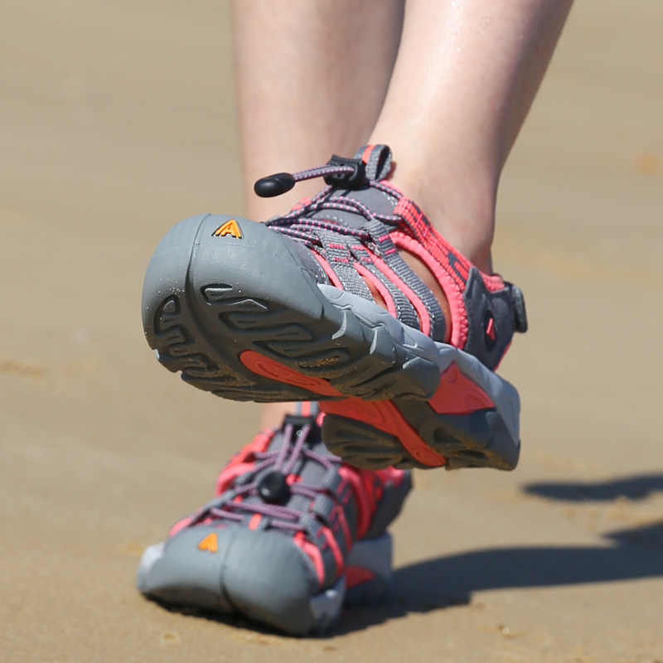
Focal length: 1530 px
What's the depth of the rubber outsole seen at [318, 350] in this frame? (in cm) 74 centimetres
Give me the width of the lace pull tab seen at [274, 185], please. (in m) 0.01 metres
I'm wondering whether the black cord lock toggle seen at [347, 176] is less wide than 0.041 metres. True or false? True
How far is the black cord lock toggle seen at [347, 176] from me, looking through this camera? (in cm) 87 centimetres
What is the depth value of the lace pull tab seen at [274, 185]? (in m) 0.83 metres
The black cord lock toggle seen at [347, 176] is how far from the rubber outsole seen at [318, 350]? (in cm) 17 centimetres
